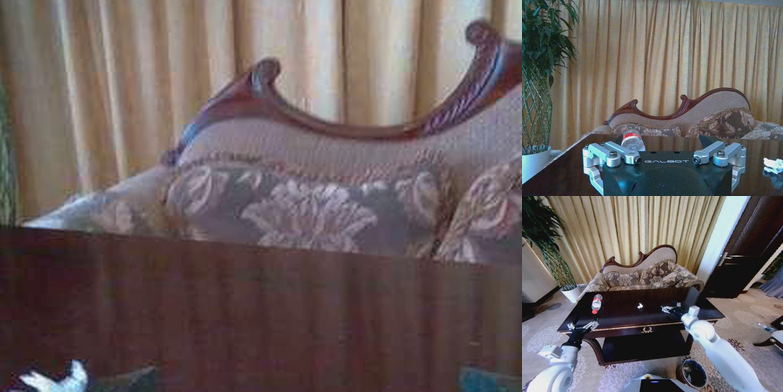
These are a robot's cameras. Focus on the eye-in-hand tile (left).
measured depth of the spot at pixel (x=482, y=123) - 1577 millimeters
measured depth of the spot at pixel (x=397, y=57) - 2143 millimeters
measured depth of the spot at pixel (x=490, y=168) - 1403 millimeters
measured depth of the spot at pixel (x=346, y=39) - 2189 millimeters
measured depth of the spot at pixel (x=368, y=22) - 2180 millimeters
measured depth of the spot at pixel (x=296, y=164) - 1651 millimeters
